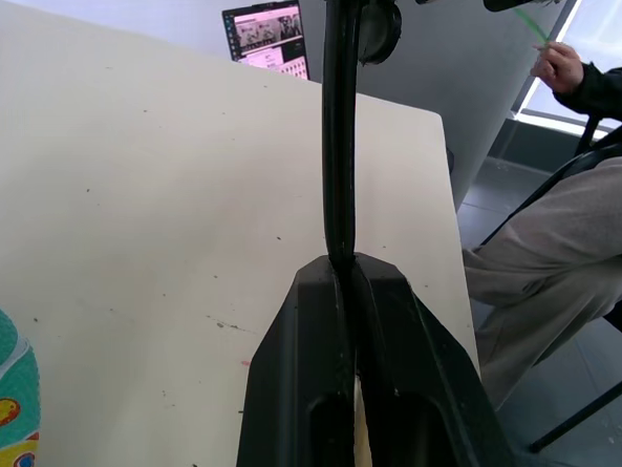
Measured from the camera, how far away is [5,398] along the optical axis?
5.05 inches

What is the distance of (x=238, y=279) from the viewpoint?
27.8cm

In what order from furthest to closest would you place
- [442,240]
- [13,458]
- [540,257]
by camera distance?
[540,257] > [442,240] > [13,458]

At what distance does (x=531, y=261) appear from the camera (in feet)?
2.68

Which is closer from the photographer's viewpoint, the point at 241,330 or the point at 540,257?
the point at 241,330

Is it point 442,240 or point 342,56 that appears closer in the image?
point 342,56

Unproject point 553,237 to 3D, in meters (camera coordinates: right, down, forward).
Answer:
(0.458, 0.008, 0.778)

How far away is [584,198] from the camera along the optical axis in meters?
0.74

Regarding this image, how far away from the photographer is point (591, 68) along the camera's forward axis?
2.630ft

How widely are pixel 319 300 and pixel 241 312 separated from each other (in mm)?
194

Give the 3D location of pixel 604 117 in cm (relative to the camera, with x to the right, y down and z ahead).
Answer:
(60.1, -23.8, 83.5)

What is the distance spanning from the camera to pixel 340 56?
0.08 m

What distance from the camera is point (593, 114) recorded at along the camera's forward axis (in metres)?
0.83

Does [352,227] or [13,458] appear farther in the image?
[13,458]

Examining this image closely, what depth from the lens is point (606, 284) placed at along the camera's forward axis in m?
0.76

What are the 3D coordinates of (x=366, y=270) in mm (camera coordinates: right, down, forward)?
(11, 7, 83)

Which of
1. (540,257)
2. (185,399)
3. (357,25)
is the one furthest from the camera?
(540,257)

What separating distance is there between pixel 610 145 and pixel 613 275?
0.27 metres

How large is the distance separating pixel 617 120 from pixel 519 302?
1.378ft

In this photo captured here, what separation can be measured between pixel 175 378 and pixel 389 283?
0.587 feet

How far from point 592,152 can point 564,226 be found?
196mm

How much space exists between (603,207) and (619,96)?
258 mm

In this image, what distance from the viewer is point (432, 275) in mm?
323
